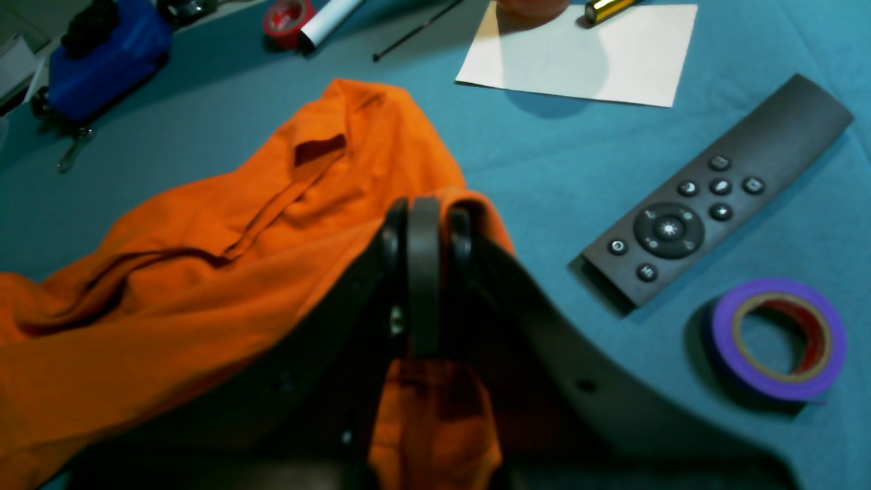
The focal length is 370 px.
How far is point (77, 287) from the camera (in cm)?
24.9
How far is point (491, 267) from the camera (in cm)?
8.6
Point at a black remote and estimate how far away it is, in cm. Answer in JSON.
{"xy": [714, 197], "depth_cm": 18.5}
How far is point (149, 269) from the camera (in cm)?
24.5
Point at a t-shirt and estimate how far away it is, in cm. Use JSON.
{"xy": [205, 258], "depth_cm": 25.0}
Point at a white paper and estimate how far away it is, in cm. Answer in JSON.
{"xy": [584, 54], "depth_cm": 24.7}
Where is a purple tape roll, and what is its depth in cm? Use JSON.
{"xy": [779, 337], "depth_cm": 16.9}
